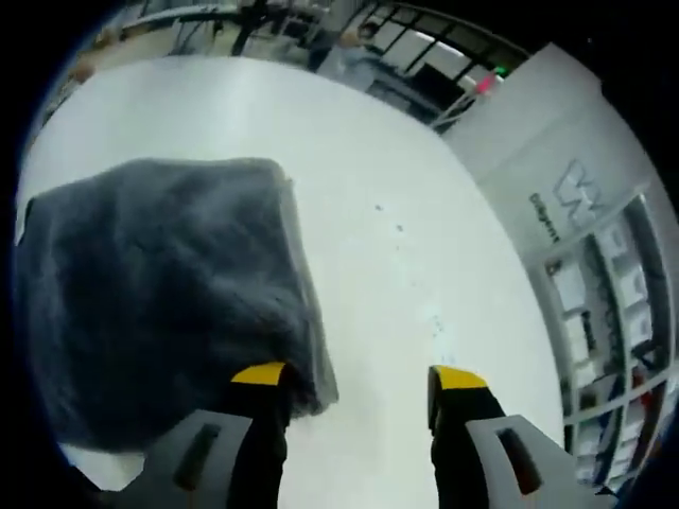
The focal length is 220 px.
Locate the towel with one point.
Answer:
[158, 286]

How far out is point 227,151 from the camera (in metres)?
0.179

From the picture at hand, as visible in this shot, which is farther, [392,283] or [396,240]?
[396,240]

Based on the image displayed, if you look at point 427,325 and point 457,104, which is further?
point 457,104

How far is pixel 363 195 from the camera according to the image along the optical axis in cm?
25.7

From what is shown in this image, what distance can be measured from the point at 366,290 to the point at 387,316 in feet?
0.099

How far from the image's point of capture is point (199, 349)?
0.306ft

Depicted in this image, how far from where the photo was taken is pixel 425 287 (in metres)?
0.240

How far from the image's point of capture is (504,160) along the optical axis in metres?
1.809

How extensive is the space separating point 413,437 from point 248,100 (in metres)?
0.449

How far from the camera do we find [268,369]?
3.70 inches

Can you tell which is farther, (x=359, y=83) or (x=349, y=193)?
(x=359, y=83)

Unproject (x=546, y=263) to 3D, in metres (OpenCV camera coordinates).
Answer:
(1.646, -0.005, 1.388)

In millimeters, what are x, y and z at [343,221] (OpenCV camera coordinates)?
(-10, -42, 218)

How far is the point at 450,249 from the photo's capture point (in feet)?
1.041

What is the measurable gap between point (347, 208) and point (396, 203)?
0.299ft

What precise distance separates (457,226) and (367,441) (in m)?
0.369

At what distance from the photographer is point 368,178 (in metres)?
0.284
